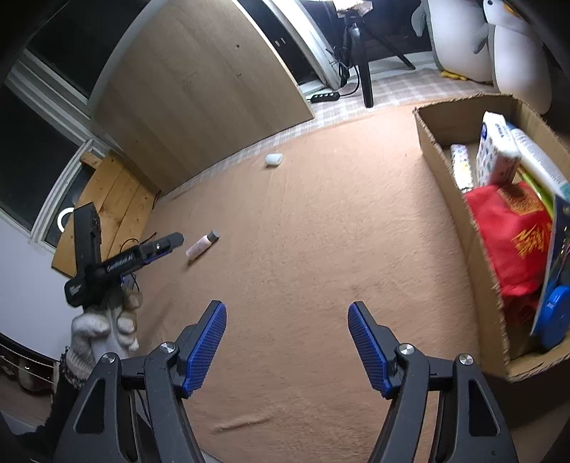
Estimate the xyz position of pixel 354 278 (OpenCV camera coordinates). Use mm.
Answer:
(66, 31, 205)

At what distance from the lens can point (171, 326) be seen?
32.9 centimetres

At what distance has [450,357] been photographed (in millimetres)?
124

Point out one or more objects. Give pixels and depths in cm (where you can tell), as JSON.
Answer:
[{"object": "patterned white carton", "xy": [495, 153]}, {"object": "red bag", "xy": [509, 235]}, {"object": "cardboard box", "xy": [463, 228], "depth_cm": 13.6}, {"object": "white bottle", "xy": [538, 160]}]

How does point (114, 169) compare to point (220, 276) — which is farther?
point (114, 169)

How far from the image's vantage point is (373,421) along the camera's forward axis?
13.2 cm

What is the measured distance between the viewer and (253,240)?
0.998ft

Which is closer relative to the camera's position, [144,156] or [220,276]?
[220,276]

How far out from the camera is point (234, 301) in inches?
10.82

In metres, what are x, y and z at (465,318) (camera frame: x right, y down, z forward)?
(0.150, 0.060, 0.130)

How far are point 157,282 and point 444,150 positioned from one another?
554mm

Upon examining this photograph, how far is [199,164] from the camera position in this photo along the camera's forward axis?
20.46 inches

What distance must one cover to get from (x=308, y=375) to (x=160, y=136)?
60.6 cm

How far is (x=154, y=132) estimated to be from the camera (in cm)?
44.4

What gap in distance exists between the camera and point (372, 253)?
0.205 meters

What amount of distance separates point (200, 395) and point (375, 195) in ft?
1.123

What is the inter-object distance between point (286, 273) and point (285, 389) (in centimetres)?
12.9

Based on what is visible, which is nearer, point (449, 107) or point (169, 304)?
point (449, 107)
